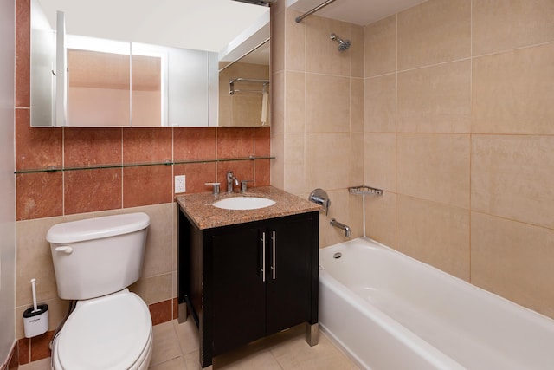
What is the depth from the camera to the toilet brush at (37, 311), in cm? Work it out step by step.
Opposite edges: (33, 278), (33, 337)
Actual span across the line of sight ≈ 31.0 cm
Span in pixels = 337 - 278 = 59 px
Focal length ≈ 310 px
Depth = focal length * actual span / span in pixels = 310 * 31.0 / 59 = 162.9 cm
